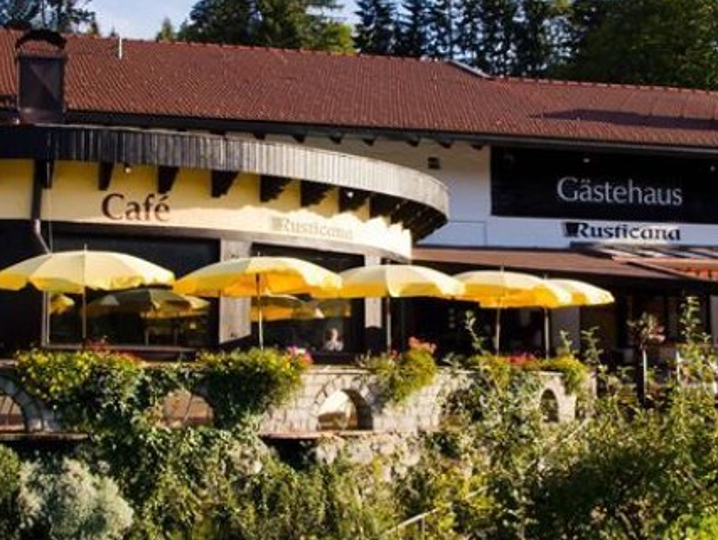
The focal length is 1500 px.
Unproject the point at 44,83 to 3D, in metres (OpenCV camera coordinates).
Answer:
(-5.29, -3.13, 24.92)

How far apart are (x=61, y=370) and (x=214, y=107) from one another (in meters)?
14.7

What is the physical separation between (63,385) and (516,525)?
9.05 metres

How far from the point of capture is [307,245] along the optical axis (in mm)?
23716

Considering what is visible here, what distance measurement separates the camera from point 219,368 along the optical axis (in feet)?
58.7

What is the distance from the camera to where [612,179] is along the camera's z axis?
3404cm

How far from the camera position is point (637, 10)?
54249 mm

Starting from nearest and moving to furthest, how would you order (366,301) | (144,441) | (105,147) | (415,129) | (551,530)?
(551,530)
(144,441)
(105,147)
(366,301)
(415,129)

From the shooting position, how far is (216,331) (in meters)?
22.5

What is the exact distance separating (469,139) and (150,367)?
52.3ft

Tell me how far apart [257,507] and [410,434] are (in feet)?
9.82

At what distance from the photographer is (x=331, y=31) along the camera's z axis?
67.4 m

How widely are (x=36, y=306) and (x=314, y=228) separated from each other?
15.7ft

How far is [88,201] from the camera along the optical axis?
2168 centimetres

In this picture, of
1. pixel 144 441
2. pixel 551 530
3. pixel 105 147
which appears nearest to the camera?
pixel 551 530

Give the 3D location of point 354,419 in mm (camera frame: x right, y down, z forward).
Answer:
(-58, 1939, 19772)

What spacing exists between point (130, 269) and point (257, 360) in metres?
2.11

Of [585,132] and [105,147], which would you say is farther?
[585,132]

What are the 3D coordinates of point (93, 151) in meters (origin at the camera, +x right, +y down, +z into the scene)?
(-3.74, -1.67, 20.97)

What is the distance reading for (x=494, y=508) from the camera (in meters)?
9.56

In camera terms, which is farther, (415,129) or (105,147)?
(415,129)

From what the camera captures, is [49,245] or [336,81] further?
[336,81]

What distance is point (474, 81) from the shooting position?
37.5 metres
